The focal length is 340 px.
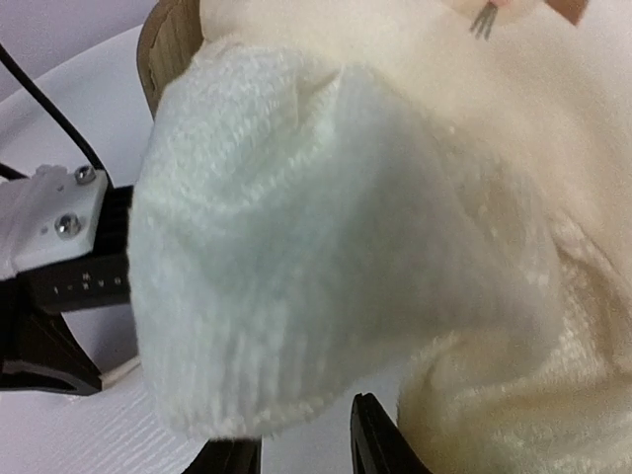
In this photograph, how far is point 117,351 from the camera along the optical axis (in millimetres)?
168

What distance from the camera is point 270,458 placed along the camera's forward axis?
0.475ft

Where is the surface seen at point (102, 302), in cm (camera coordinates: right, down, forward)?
(-6.1, 1.9, 8.6)

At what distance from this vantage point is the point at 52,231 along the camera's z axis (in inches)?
2.87

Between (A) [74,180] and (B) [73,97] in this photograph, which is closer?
(A) [74,180]

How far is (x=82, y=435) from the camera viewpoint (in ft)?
0.456

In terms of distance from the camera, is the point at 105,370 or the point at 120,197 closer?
the point at 120,197

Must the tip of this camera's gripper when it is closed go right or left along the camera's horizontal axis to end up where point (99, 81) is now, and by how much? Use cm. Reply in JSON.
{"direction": "left", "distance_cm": 24.4}

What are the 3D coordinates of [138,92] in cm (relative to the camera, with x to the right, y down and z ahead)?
(-17.6, -15.0, 29.9)

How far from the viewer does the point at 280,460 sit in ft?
0.474

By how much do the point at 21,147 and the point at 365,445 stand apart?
394 mm

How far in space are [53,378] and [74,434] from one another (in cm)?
4.4

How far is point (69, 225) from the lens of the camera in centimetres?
7.4

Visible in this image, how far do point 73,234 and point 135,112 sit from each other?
0.858 feet

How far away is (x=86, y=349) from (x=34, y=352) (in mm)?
73

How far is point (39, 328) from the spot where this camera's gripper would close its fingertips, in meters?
0.115

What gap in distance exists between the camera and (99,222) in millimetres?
80

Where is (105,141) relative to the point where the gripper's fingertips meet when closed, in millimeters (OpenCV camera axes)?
(-182, -138, 165)

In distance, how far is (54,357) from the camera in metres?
0.114

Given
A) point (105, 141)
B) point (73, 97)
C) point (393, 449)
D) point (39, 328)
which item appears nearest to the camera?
point (393, 449)

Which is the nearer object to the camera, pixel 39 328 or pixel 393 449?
pixel 393 449

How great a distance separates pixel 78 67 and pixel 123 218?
0.426 metres

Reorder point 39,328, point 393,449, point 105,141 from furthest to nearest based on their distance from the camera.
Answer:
point 105,141 > point 39,328 > point 393,449

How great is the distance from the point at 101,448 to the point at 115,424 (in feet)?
0.059

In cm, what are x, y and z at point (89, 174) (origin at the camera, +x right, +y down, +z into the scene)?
(-7.1, -2.0, 9.2)

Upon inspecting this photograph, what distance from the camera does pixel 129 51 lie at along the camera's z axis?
35.1 centimetres

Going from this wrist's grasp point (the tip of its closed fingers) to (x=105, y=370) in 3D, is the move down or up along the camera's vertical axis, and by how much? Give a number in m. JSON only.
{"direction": "down", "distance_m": 0.025}
